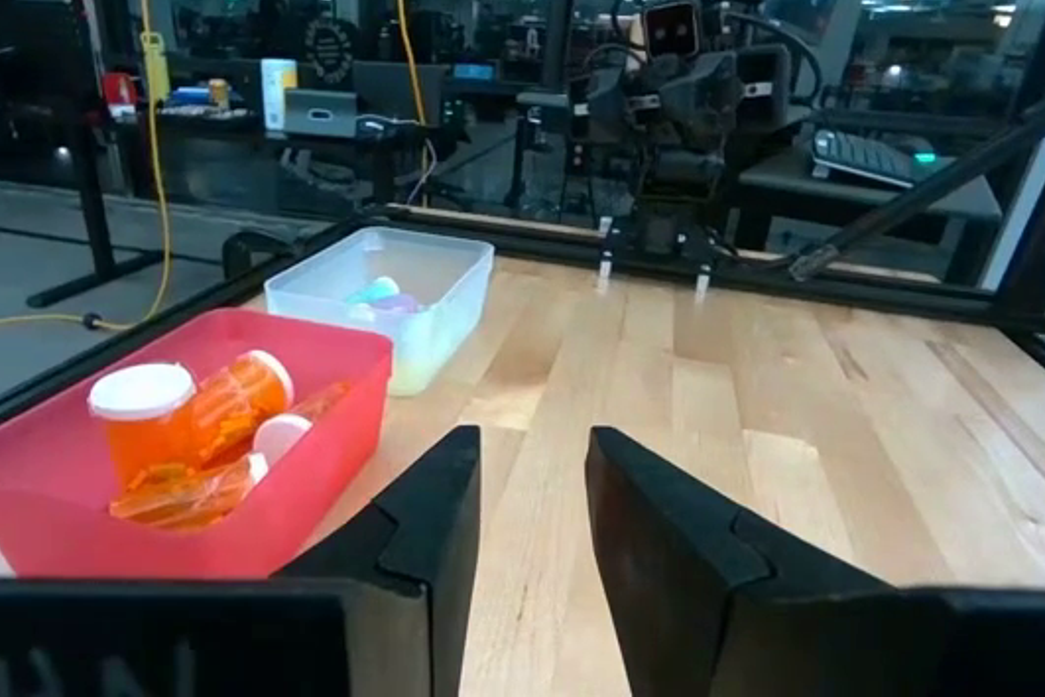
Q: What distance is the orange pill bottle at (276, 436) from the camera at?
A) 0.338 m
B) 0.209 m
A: A)
